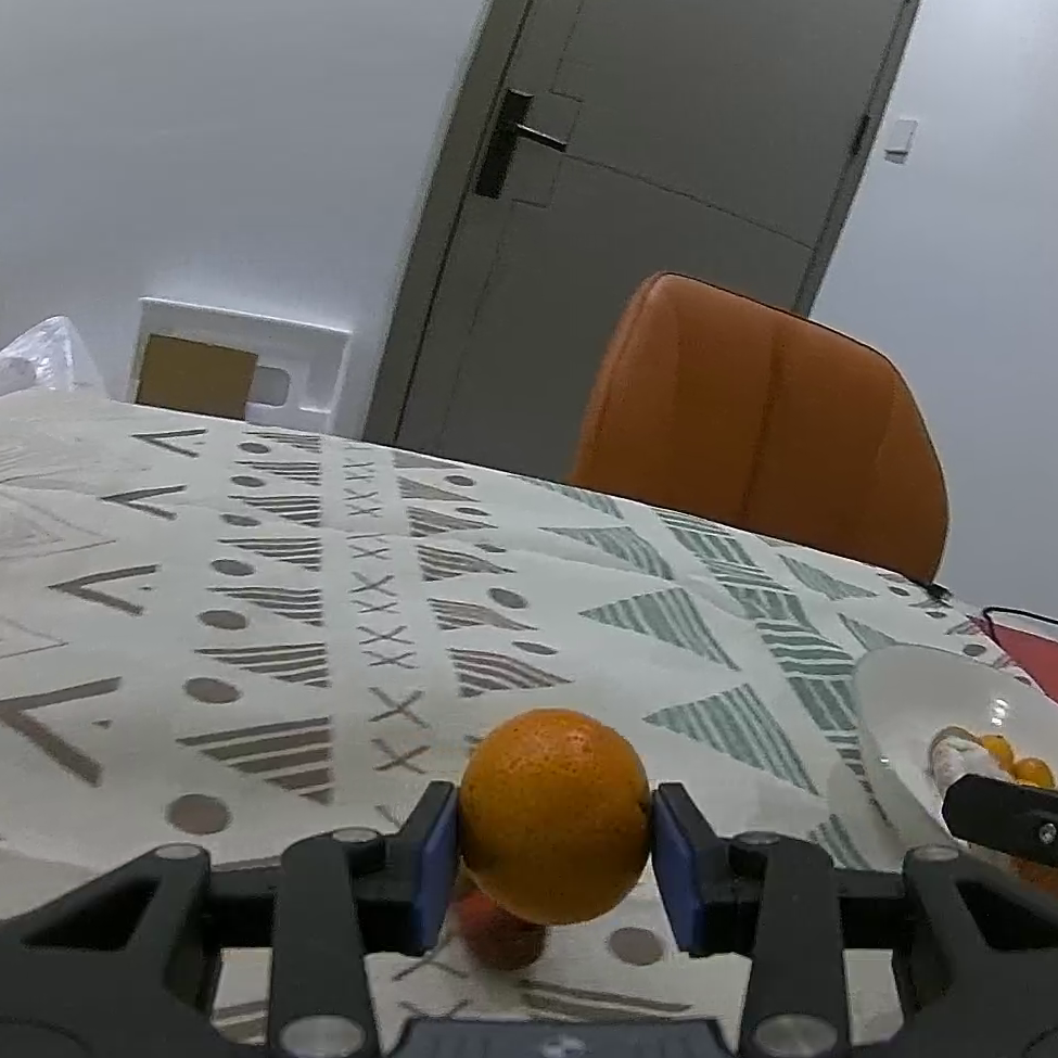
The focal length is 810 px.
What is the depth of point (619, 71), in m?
1.392
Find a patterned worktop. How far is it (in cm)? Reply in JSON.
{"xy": [24, 600], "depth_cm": 25.8}
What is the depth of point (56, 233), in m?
1.318
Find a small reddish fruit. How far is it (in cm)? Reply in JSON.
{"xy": [500, 937], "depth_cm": 20.8}
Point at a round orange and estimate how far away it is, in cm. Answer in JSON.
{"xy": [550, 816], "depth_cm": 13.4}
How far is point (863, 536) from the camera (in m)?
0.885
